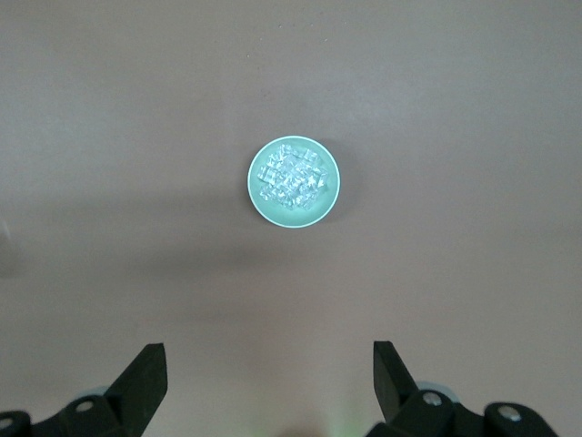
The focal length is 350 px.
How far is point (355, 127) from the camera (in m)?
0.55
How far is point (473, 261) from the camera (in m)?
0.59
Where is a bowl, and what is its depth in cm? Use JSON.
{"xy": [259, 203], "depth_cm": 53.8}
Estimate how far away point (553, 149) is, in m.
0.55
